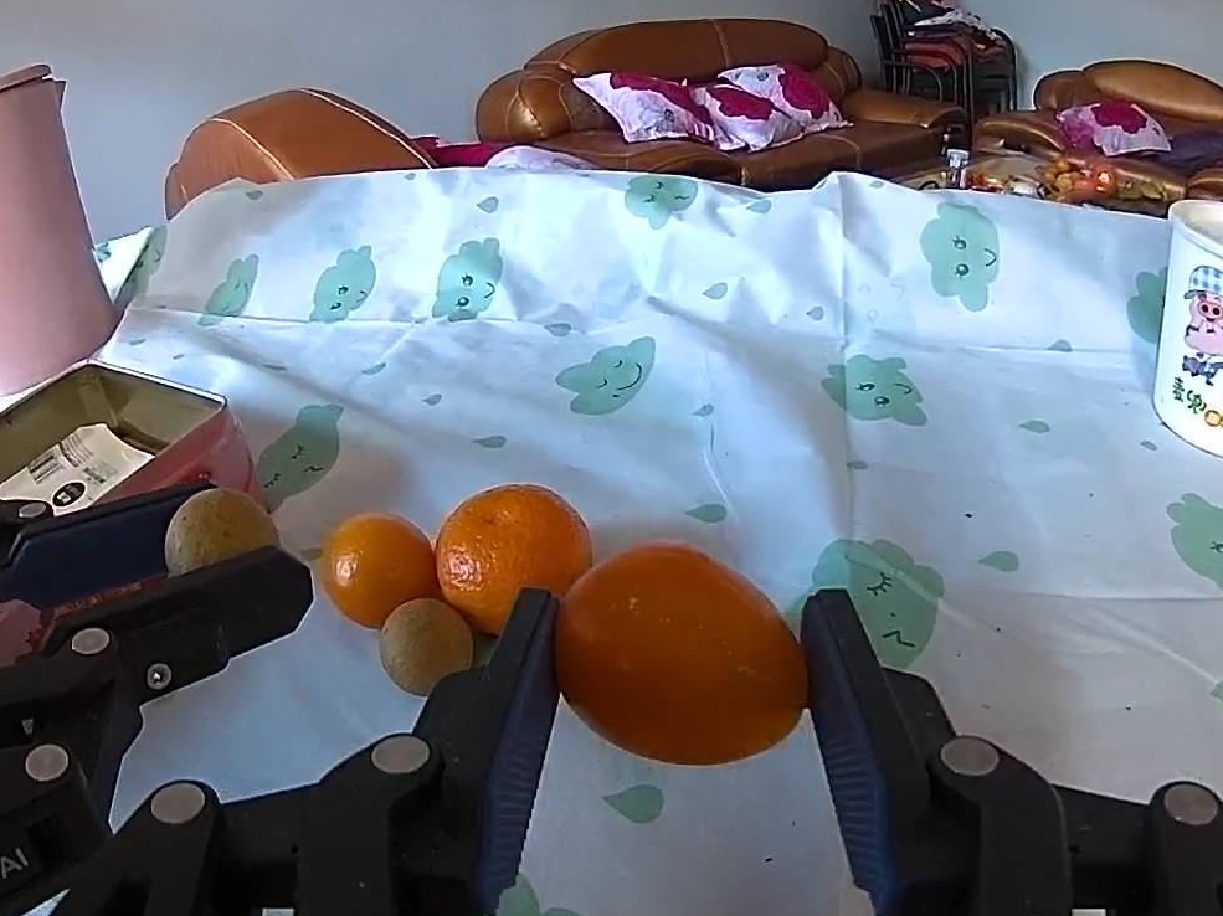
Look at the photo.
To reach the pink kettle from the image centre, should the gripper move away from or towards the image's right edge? Away from
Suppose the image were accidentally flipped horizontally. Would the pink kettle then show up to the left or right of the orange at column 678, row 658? Right
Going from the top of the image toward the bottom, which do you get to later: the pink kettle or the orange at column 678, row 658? The orange
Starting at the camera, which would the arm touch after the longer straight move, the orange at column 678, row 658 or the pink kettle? The pink kettle
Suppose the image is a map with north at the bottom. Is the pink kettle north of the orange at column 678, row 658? No
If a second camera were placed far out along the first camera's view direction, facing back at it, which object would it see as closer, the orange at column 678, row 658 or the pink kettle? The pink kettle
